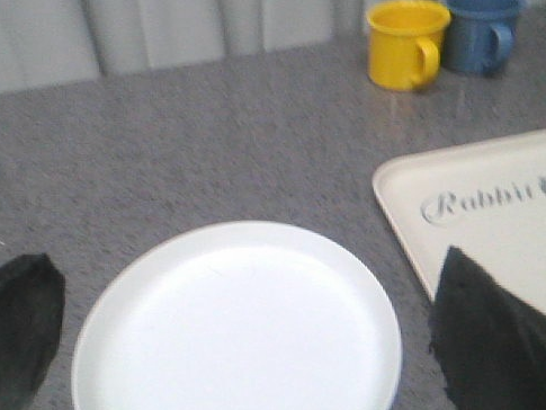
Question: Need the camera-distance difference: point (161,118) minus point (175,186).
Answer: approximately 8.1cm

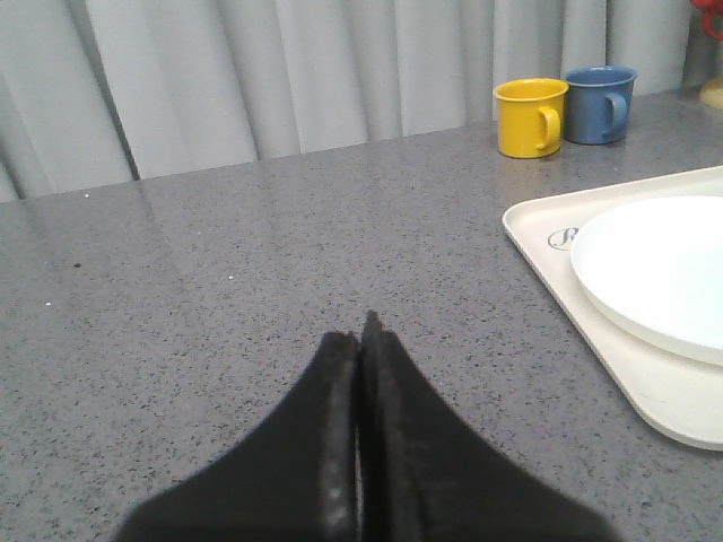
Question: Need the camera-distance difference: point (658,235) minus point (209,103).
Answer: approximately -24.2cm

